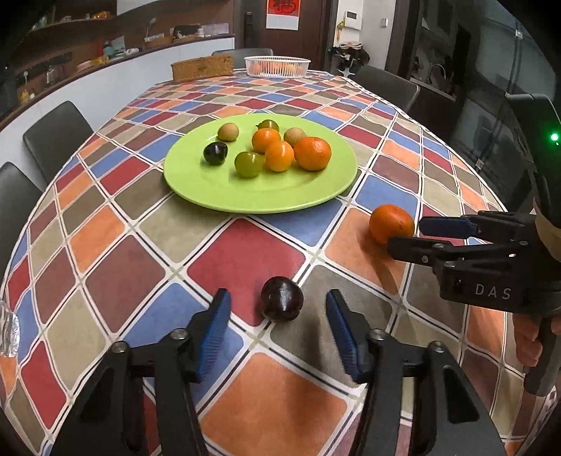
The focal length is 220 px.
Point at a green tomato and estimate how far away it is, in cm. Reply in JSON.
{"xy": [248, 163], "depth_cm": 19.7}
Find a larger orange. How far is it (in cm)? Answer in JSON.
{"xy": [312, 152], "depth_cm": 20.4}
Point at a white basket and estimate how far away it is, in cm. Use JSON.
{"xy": [259, 65], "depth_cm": 59.9}
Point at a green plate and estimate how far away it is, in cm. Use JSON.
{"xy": [215, 187], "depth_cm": 19.2}
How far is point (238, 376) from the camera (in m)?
0.11
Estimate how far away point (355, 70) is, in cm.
150.5
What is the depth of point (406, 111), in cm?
49.3
